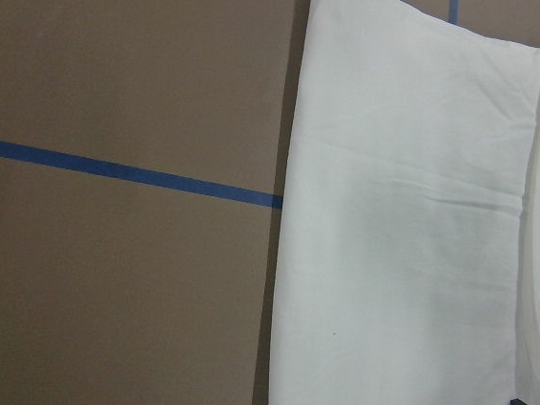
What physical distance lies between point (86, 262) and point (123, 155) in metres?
0.074

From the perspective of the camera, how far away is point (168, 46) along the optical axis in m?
0.321

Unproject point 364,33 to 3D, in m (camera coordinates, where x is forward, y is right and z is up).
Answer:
(0.375, 0.080, 0.143)

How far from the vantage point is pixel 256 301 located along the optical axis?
32.2cm

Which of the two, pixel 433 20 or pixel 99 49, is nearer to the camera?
pixel 99 49

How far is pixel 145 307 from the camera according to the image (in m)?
0.298

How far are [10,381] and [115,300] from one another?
7.4 cm

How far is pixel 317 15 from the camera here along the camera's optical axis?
359 millimetres

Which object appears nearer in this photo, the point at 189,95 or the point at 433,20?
the point at 189,95

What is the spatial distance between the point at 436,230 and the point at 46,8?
0.338m

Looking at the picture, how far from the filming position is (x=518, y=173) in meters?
0.417

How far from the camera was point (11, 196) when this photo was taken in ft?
0.918

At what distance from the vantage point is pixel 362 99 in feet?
1.207

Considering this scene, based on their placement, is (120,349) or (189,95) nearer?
(120,349)

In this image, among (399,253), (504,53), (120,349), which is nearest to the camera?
(120,349)

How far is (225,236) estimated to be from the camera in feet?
1.051

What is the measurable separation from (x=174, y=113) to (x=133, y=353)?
0.165 meters

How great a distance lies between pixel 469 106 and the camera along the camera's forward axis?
40.7 centimetres

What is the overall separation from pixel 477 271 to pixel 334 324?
146mm

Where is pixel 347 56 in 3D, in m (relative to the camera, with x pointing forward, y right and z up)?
(0.367, 0.064, 0.121)

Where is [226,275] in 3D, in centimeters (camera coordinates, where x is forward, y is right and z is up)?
(31.8, -3.1, -5.2)

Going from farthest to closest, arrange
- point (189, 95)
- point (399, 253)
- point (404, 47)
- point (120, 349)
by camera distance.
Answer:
point (404, 47)
point (399, 253)
point (189, 95)
point (120, 349)

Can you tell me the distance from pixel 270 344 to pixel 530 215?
0.911 ft
